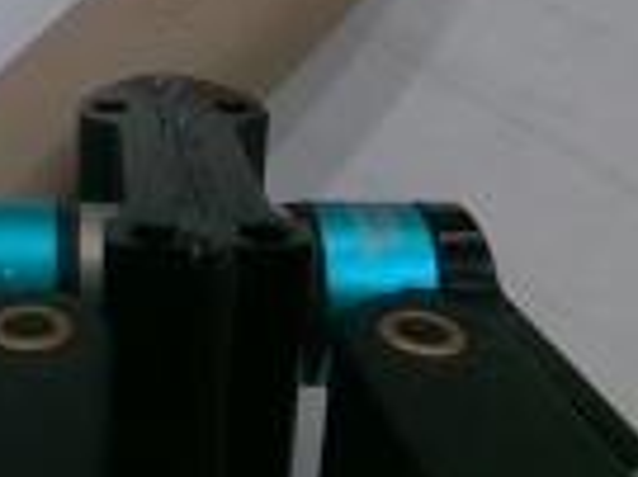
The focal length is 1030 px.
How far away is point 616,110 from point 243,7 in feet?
0.182

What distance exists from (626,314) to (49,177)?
0.068 metres

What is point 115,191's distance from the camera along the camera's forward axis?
89 mm

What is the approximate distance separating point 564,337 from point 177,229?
62 mm

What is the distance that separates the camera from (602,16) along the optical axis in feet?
0.485

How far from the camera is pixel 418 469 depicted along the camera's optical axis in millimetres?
62

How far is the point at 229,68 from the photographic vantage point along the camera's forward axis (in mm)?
105

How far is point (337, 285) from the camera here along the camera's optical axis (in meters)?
0.080

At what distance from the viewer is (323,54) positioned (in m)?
0.133

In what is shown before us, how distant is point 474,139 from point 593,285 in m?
0.022

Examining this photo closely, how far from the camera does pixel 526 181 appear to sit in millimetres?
133

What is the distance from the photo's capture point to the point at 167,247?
7.3cm

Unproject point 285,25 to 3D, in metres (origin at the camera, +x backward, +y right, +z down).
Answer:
(-0.111, -0.004, -0.023)

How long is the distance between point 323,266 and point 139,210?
15 mm

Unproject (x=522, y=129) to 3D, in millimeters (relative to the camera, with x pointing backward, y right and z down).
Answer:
(-136, 24, -14)

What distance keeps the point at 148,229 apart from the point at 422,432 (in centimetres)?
2.3

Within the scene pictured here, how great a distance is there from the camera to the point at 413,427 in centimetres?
6.5

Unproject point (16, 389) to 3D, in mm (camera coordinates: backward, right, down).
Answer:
(-61, -18, 9)
